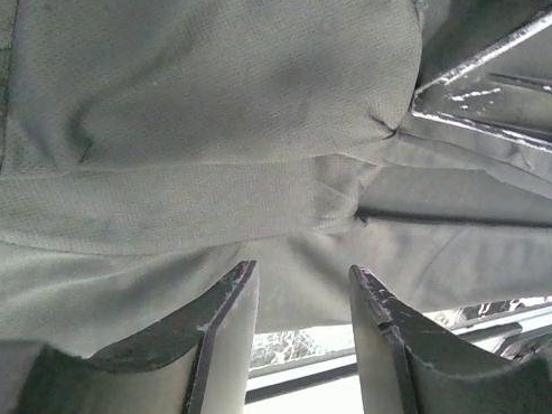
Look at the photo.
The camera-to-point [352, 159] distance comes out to 0.21 metres.
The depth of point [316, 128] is 0.18 metres.
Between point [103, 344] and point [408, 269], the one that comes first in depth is point [103, 344].
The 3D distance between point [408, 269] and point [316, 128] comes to 0.18 metres.
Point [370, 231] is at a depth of 0.28 metres.
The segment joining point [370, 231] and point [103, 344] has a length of 0.17 metres.
